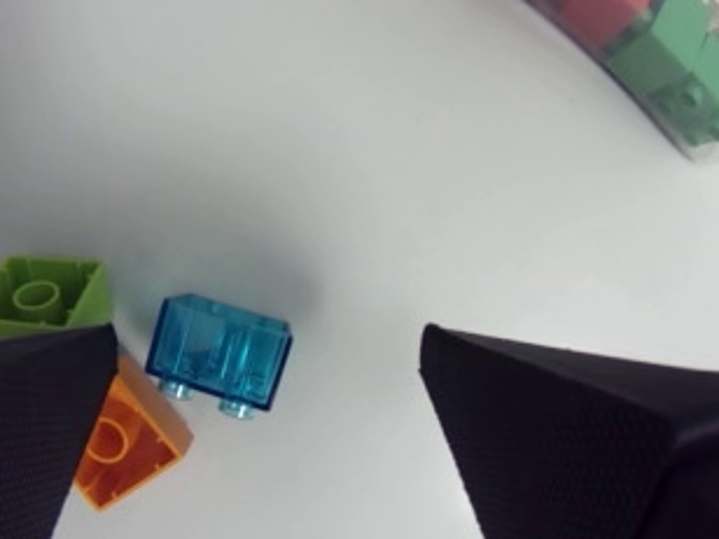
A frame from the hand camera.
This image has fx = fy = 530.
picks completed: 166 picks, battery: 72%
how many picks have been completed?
166 picks
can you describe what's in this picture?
a gripper's two black fingers hover over a white surface with a few colourful toy bricks on it, and a clear container of more bricks sits in the top right corner.
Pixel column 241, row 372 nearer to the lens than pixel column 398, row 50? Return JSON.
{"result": true}
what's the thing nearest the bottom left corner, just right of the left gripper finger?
an orange toy brick
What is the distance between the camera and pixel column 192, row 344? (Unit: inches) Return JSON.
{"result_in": 4.6}
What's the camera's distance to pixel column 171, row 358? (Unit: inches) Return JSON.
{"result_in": 4.6}
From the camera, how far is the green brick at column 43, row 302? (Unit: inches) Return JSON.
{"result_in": 5.0}
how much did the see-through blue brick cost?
can't tell from a photo
